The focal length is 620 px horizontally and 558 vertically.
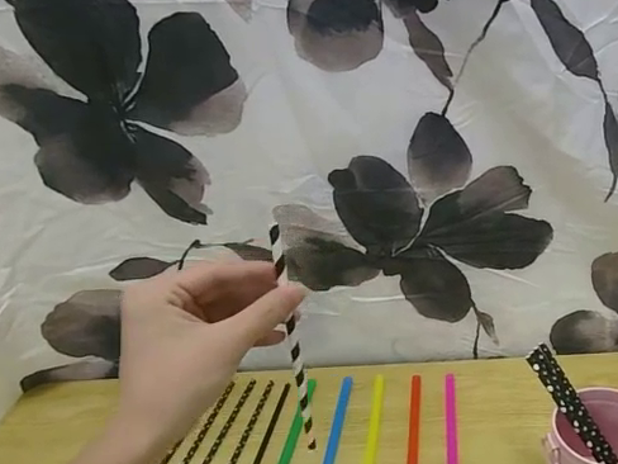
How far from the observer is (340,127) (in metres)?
0.608

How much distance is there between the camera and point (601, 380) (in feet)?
2.191

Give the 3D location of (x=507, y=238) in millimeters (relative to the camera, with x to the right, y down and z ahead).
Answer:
(215, 7, 647)

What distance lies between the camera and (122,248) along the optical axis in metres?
0.721

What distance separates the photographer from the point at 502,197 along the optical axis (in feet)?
2.046

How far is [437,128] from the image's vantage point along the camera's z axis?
1.954 ft

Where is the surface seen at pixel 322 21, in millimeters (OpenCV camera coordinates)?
(14, -202, 556)

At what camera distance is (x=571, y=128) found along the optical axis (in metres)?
0.545

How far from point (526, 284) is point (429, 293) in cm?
11.4

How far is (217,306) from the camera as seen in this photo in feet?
1.283

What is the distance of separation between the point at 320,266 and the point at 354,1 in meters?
0.300

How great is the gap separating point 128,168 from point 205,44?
0.552 ft

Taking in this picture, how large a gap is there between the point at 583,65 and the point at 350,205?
0.271 meters

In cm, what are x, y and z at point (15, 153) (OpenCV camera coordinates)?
(-26.0, -7.9, 64.7)

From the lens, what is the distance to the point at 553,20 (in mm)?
510

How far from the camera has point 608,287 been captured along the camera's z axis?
657mm
